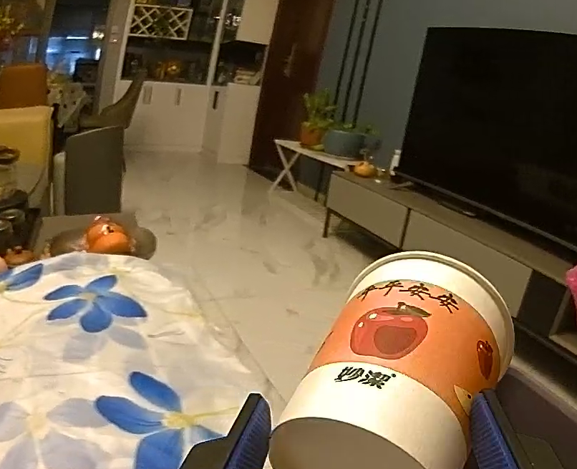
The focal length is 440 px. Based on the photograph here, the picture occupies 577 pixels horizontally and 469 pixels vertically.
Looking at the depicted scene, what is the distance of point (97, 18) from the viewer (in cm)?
404.5

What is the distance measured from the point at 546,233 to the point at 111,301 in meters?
1.54

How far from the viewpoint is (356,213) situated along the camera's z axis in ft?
7.08

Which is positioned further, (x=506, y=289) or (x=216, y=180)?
(x=216, y=180)

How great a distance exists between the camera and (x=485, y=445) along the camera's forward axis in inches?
3.44

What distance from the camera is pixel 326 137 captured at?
8.504 feet

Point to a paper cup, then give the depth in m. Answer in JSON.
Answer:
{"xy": [397, 382], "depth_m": 0.101}

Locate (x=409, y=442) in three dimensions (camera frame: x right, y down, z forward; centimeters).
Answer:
(2.6, 4.7, 8.8)

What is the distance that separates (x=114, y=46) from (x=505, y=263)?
4.47 m

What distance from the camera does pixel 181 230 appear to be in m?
2.29

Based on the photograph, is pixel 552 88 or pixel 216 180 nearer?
pixel 552 88

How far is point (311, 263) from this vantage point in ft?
6.73

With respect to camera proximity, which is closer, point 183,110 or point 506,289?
point 506,289

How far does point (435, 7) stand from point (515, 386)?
94.15 inches

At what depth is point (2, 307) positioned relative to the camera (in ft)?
1.09

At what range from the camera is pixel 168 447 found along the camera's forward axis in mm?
217

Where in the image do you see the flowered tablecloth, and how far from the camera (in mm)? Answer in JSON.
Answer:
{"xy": [18, 382], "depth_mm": 239}

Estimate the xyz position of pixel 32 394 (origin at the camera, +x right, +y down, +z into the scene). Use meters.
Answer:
(-0.169, 0.092, 0.231)

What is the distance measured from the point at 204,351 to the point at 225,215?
2354 millimetres
